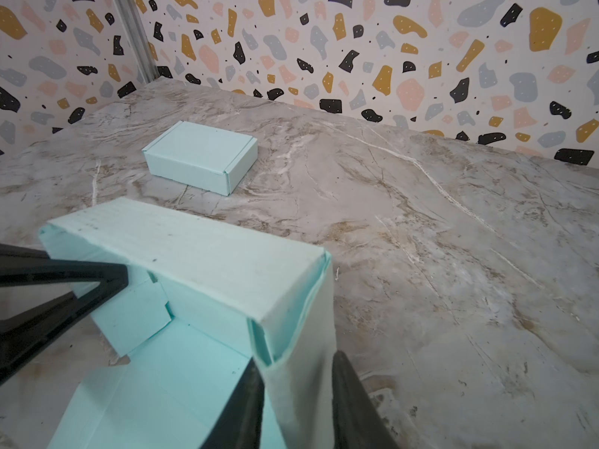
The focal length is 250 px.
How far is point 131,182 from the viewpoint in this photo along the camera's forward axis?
418mm

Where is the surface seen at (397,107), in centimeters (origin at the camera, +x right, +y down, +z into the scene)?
(21.7, -24.4, 55.7)

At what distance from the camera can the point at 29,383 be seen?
0.773 ft

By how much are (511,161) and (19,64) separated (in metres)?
0.969

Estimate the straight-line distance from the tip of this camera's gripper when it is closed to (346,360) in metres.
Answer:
0.020

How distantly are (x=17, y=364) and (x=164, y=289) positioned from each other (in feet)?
0.276

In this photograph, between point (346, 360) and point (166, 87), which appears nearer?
point (346, 360)

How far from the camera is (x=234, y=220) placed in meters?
0.371

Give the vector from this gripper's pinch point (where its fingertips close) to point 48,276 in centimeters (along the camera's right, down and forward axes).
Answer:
(-13.3, -2.4, 4.0)

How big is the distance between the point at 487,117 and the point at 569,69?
0.120 metres

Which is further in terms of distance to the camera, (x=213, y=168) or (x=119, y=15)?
(x=119, y=15)

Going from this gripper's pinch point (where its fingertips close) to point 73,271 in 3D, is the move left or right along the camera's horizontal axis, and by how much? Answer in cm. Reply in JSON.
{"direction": "left", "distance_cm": 12.7}

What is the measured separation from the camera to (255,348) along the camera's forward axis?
77 mm

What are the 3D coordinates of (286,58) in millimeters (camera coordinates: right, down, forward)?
(-30, -359, 577)

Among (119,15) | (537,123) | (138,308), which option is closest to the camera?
(138,308)

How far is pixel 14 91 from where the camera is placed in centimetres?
48.7

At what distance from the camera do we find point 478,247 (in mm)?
351

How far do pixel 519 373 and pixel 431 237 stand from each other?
0.543 feet

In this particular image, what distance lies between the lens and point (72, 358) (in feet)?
0.820

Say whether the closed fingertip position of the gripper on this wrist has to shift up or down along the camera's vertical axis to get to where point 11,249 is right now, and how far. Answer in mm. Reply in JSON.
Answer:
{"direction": "up", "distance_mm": 37}

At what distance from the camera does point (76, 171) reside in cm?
43.1

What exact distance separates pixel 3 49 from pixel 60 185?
0.293 meters

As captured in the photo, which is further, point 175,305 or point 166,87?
point 166,87

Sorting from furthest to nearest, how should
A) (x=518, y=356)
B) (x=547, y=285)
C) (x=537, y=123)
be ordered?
(x=537, y=123), (x=547, y=285), (x=518, y=356)

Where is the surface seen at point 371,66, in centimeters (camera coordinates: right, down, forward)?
(15.1, -31.2, 52.7)

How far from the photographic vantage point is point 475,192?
1.393 ft

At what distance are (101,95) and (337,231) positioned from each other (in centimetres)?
68.7
